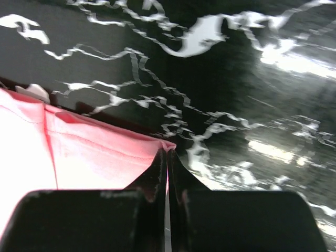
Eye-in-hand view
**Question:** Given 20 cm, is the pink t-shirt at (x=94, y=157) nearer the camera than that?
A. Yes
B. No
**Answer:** A. Yes

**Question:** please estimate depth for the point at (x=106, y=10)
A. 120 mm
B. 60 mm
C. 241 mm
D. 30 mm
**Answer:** A. 120 mm

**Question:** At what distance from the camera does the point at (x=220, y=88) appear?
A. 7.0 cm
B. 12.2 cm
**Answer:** B. 12.2 cm

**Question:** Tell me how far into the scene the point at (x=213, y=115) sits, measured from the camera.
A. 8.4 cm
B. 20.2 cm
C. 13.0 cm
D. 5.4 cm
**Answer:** C. 13.0 cm

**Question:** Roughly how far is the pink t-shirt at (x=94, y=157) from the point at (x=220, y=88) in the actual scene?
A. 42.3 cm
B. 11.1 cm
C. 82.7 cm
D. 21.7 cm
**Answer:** B. 11.1 cm

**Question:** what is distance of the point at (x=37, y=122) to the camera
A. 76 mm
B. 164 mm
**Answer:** B. 164 mm

